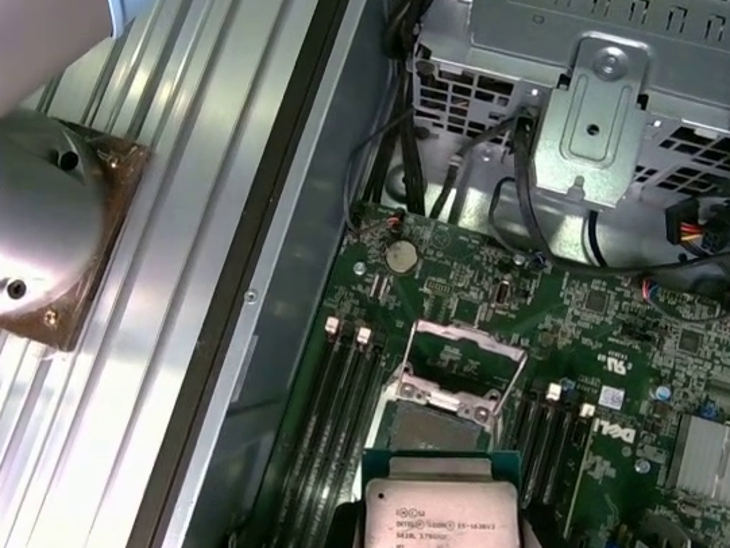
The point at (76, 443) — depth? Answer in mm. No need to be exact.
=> About 355 millimetres
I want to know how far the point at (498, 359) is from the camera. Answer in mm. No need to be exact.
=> About 327 millimetres
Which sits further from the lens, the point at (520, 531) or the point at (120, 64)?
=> The point at (120, 64)
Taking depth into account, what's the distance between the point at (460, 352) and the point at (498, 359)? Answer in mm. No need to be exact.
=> About 23 millimetres
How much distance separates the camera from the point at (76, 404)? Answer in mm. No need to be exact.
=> About 356 millimetres
